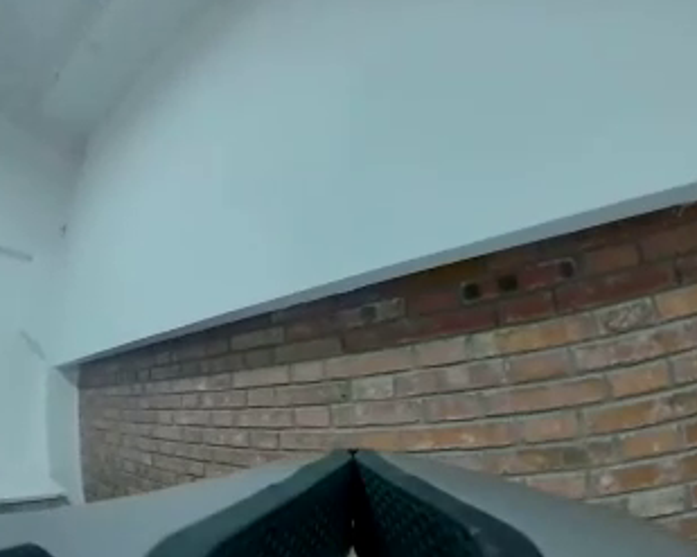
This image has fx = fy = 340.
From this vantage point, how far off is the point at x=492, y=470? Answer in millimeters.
Relative to the camera, the point at x=492, y=470 sits at a depth of 567 millimeters.
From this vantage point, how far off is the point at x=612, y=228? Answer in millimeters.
Relative to the camera, the point at x=612, y=228 sits at a depth of 545 millimeters.
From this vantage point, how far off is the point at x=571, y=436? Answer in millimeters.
Relative to the camera, the point at x=571, y=436 sits at a depth of 509 millimeters.
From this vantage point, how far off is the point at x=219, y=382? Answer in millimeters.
Relative to the camera, the point at x=219, y=382 sits at a depth of 1014 millimeters.
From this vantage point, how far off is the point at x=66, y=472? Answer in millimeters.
Relative to the camera, the point at x=66, y=472 sits at a depth of 1495 millimeters.
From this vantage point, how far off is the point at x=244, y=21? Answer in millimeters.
Relative to the camera, the point at x=244, y=21 sits at a depth of 1209 millimeters.
